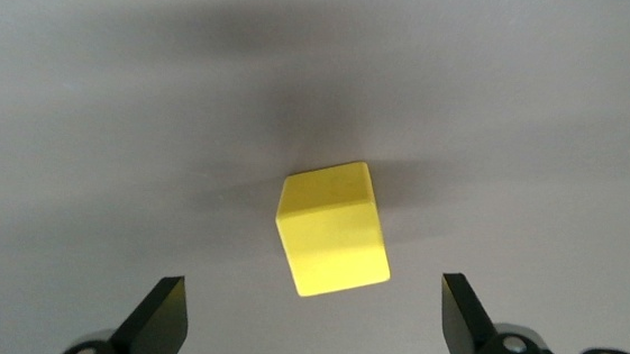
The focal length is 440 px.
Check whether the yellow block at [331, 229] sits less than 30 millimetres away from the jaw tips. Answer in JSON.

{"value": false}

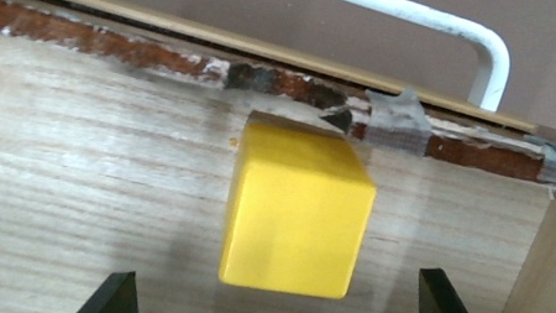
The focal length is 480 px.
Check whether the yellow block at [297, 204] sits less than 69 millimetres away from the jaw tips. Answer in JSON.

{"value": true}

